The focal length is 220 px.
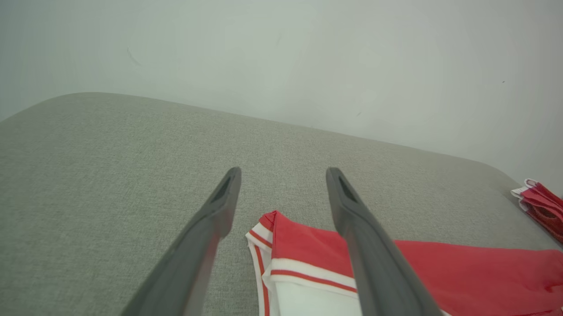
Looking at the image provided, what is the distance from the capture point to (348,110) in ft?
1.904

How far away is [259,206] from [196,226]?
155 mm

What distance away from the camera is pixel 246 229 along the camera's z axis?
20.0cm

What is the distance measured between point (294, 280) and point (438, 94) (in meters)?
0.640

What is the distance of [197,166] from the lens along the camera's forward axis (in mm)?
252

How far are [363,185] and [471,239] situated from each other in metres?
0.150

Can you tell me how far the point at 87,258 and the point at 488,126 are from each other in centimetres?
94.3

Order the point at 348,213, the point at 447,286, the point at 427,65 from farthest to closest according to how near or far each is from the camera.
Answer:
the point at 427,65, the point at 447,286, the point at 348,213

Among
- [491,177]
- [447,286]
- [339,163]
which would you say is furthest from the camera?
[491,177]

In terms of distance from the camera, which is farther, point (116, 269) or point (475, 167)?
point (475, 167)

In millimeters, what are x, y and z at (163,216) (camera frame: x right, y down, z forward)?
(-106, 59, 193)

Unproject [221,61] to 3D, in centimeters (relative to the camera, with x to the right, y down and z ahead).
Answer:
(-13.4, -20.4, 48.5)

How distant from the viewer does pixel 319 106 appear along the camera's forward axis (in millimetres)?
568

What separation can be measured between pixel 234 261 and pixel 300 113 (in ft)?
1.480

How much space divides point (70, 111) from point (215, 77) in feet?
0.923

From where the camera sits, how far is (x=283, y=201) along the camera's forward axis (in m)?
0.236

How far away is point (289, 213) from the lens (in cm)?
22.6

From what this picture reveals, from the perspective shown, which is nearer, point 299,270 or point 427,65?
point 299,270

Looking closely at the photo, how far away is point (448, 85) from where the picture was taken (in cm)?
55.8

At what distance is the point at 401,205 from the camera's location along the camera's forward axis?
282mm

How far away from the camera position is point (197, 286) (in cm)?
6.1

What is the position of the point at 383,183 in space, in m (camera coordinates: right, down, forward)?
(0.151, 0.047, 0.312)

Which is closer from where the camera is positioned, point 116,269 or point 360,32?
point 116,269
